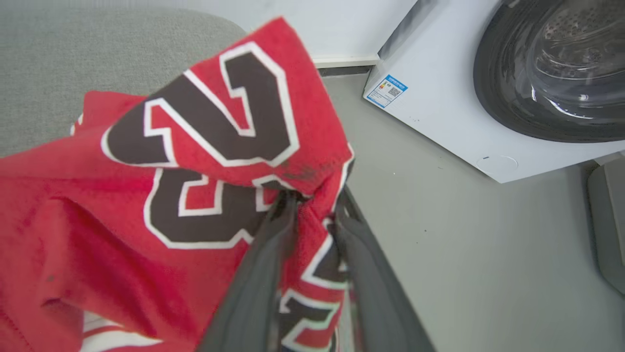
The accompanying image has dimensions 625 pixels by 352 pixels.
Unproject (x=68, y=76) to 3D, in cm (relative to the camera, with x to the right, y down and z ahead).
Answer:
(-18.6, -7.4, 17.5)

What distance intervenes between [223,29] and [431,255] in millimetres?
621

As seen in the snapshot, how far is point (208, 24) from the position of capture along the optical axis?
259mm

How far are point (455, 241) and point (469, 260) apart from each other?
0.194 ft

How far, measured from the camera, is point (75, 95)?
0.171 meters

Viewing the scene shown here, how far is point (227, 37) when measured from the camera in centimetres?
26.0

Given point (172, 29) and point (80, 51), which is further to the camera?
point (172, 29)

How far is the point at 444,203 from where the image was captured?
654mm

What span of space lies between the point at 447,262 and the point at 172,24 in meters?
0.701

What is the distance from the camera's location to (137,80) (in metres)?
0.194

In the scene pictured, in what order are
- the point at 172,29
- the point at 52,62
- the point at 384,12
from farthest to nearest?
the point at 384,12, the point at 172,29, the point at 52,62

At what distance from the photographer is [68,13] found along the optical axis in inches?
7.92

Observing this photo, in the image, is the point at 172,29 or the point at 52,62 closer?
the point at 52,62

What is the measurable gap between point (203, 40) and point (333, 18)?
1.263 ft

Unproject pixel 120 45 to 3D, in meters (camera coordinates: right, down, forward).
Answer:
(-0.166, -0.111, 0.203)

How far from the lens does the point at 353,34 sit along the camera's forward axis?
1.948ft

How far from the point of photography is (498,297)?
586mm

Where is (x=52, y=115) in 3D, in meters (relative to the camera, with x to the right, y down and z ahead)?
(-0.181, -0.040, 0.160)

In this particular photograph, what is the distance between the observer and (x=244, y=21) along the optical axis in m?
0.456

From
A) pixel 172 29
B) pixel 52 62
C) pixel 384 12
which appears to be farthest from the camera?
pixel 384 12

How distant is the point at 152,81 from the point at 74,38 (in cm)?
7.4

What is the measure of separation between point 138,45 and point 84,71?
0.051m
